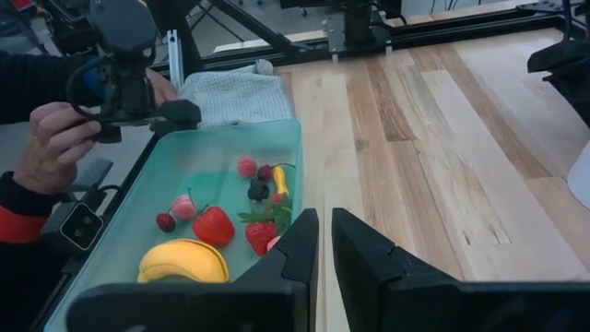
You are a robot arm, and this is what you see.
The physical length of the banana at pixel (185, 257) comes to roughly 83 millimetres.
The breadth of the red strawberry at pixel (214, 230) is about 41 millimetres.
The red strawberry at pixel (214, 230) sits 318 millimetres from the camera.
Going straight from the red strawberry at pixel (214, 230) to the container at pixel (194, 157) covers 138 millimetres.
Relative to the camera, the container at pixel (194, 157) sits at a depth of 416 millimetres.
